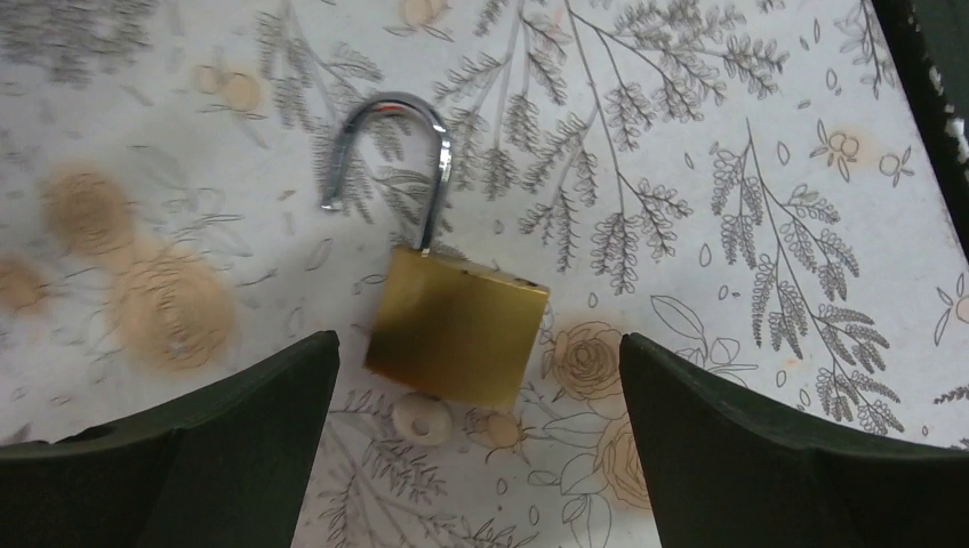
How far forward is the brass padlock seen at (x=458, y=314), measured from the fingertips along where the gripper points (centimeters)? 0.5
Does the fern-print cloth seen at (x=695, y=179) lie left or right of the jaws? right
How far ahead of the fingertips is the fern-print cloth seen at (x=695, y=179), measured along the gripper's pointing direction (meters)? 0.036
